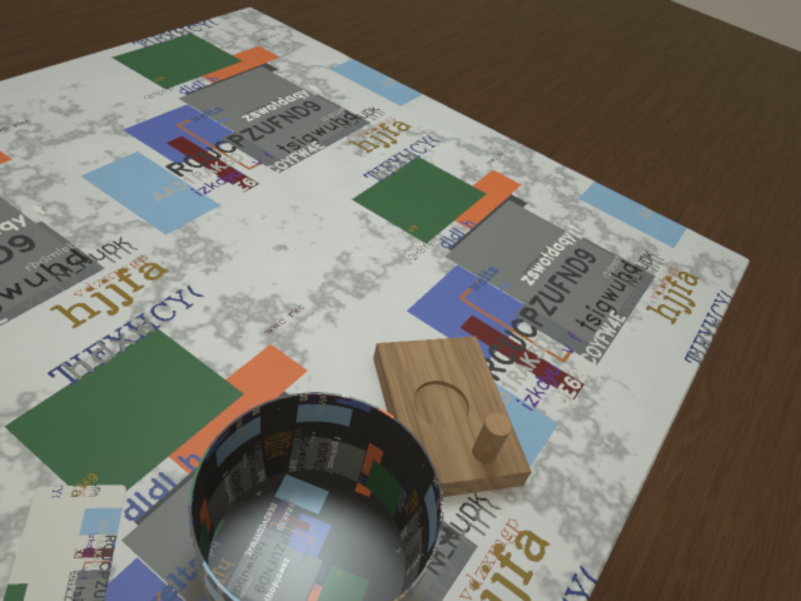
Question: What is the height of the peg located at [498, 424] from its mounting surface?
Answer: 37 millimetres

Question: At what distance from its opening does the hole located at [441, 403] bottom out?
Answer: 5 millimetres

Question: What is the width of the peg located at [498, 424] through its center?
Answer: 18 millimetres

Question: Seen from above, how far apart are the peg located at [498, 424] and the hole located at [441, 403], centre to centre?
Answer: 50 millimetres

